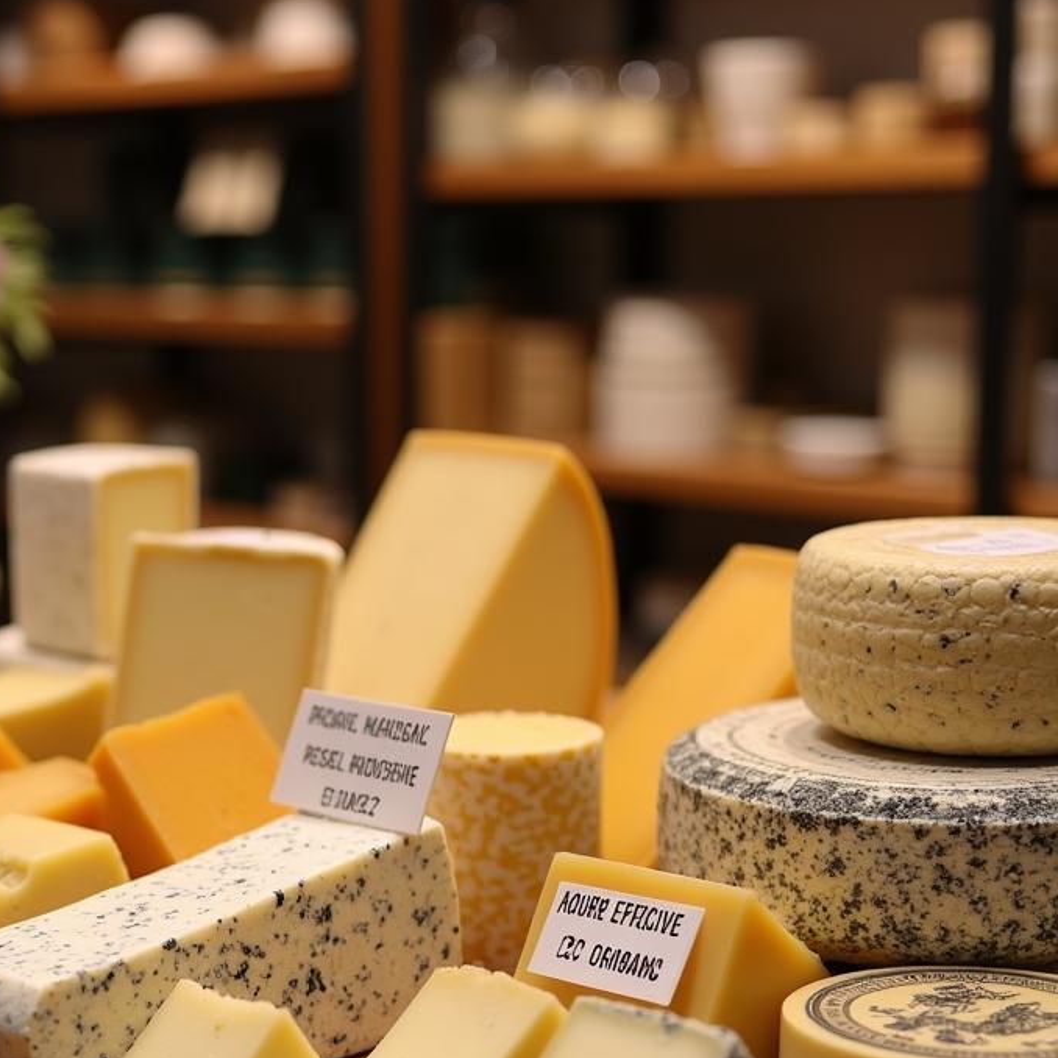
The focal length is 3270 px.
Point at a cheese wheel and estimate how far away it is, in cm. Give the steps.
Location: (514, 816)
Edges: (481, 965), (536, 715)
Apparent span = √((536 - 481)² + (965 - 715)²) = 256 px
Physical span ≈ 9.8 cm
Depth = focal length · physical span / apparent span = 3270 · 9.8 / 256 = 125.2 cm
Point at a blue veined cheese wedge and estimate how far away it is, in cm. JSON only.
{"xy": [203, 930], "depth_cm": 114.7}
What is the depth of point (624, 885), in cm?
115.0
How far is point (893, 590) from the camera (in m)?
1.163
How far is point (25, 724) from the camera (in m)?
1.426
